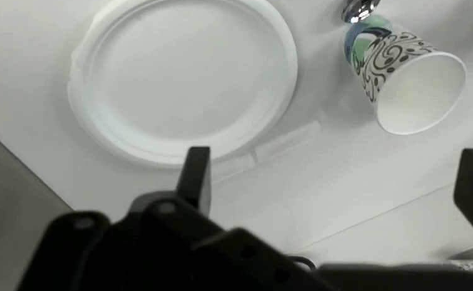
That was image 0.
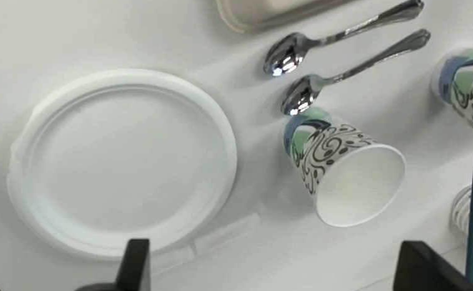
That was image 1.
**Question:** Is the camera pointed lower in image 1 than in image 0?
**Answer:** no

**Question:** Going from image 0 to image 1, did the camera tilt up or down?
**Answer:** up

